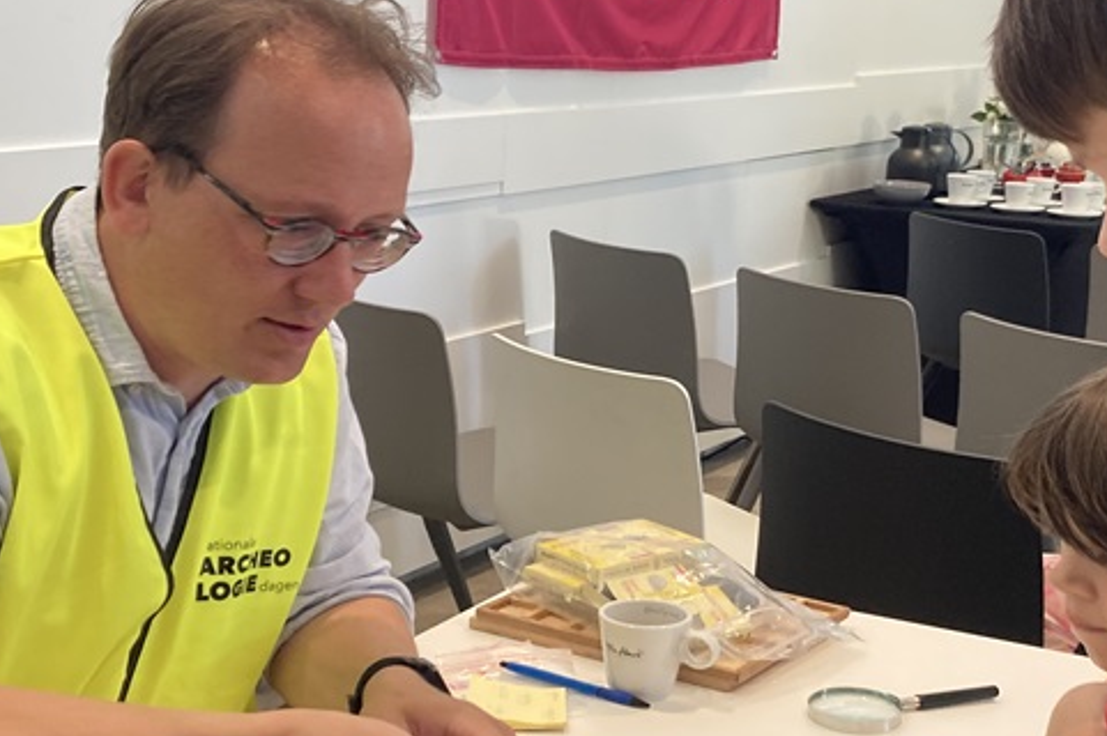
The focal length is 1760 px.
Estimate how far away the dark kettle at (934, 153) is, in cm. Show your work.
Edges: (894, 136), (972, 155)
Physical size across the line of sight ≈ 25.3 cm
Size in pixels = √((972 − 894)² + (155 − 136)²) = 80 px
Depth = focal length × physical size / size in pixels = 1760 × 25.3 / 80 = 556.6 cm
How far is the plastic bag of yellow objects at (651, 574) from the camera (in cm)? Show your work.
Edges: (509, 548), (830, 634)
Physical size across the line of sight ≈ 32.6 cm
Size in pixels = √((830 − 509)² + (634 − 548)²) = 332 px
Depth = focal length × physical size / size in pixels = 1760 × 32.6 / 332 = 172.8 cm
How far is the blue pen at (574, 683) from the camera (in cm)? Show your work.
Edges: (499, 664), (650, 705)
Physical size across the line of sight ≈ 14.1 cm
Size in pixels = √((650 − 499)² + (705 − 664)²) = 156 px
Depth = focal length × physical size / size in pixels = 1760 × 14.1 / 156 = 159.1 cm
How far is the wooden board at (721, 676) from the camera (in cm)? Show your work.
Edges: (471, 615), (843, 623)
Physical size across the line of sight ≈ 35.9 cm
Size in pixels = √((843 − 471)² + (623 − 615)²) = 372 px
Depth = focal length × physical size / size in pixels = 1760 × 35.9 / 372 = 169.8 cm
